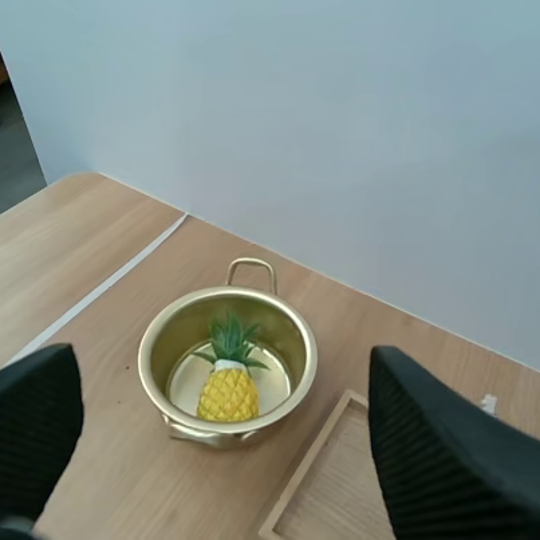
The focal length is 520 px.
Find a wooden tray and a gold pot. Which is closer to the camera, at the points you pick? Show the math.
Wooden tray: at (331, 503), depth: about 44.7 cm
Gold pot: at (174, 377), depth: about 53.4 cm
Comparison: 44.7 < 53.4
Closer to the camera: wooden tray
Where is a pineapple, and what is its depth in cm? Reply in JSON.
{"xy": [231, 395], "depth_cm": 47.1}
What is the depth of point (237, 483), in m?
0.47
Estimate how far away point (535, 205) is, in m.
0.47
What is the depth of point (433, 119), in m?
0.48
